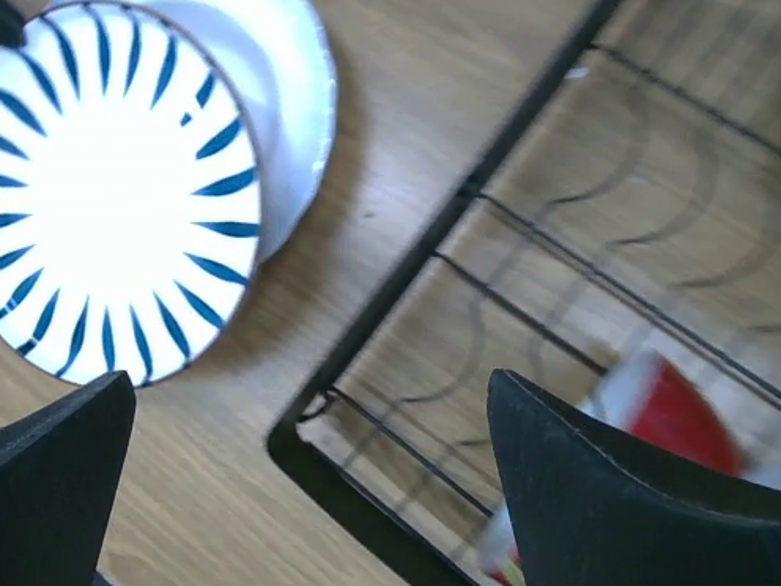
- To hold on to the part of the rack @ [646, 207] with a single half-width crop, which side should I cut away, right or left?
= left
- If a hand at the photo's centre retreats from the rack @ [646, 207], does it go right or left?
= left
